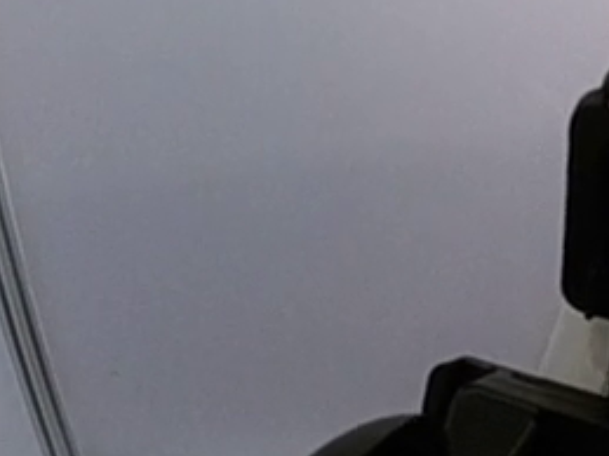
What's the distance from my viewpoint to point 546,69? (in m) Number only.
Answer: 0.616
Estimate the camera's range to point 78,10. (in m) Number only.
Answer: 0.750
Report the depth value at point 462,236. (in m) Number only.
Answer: 0.677
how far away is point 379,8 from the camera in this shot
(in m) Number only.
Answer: 0.651
